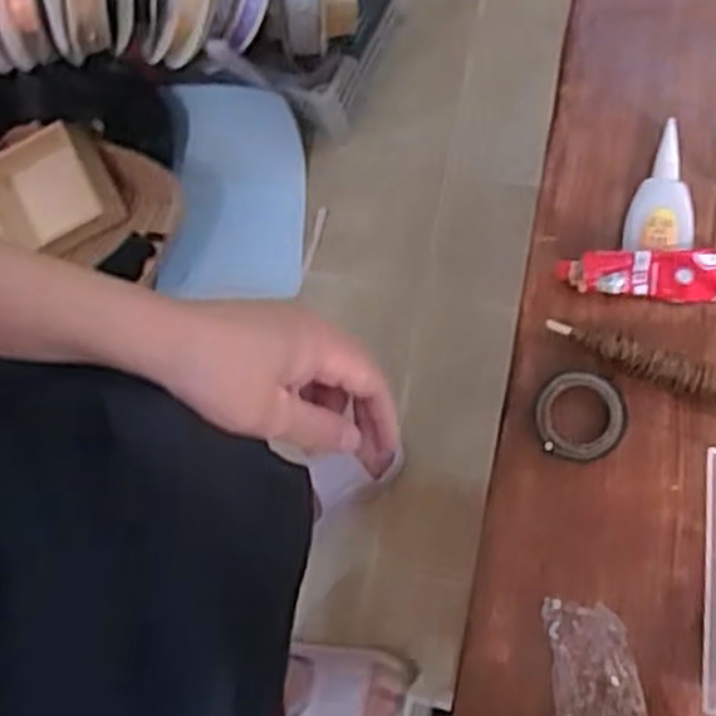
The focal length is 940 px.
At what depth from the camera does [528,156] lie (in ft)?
4.793

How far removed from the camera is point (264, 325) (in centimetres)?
49.4

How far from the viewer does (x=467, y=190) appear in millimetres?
1484

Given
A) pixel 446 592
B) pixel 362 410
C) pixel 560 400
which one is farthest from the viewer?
pixel 446 592

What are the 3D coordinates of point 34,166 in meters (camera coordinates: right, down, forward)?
(-0.480, -0.293, 1.461)

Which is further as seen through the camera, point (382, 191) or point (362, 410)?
point (382, 191)

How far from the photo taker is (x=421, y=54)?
152.6 centimetres

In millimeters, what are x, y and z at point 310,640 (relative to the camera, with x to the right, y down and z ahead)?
(-59, 391, 1427)

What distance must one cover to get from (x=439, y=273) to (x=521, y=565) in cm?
97.5

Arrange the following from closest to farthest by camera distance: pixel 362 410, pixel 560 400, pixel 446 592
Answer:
1. pixel 362 410
2. pixel 560 400
3. pixel 446 592

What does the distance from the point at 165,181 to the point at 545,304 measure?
994 mm

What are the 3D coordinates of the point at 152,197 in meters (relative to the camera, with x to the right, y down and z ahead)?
(-0.310, -0.249, 1.473)

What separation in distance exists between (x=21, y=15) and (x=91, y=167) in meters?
0.264

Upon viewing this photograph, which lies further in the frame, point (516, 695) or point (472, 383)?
point (472, 383)

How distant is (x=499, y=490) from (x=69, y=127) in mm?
1099

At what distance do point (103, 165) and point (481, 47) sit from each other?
632 millimetres

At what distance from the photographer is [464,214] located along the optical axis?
1.491 meters

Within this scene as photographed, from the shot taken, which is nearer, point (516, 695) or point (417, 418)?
point (516, 695)

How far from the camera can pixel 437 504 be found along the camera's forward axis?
4.749 feet

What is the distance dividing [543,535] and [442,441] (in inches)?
35.50

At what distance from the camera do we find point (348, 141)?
1.487 meters

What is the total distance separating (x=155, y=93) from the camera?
151.2cm

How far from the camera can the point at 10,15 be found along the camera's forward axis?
1263mm
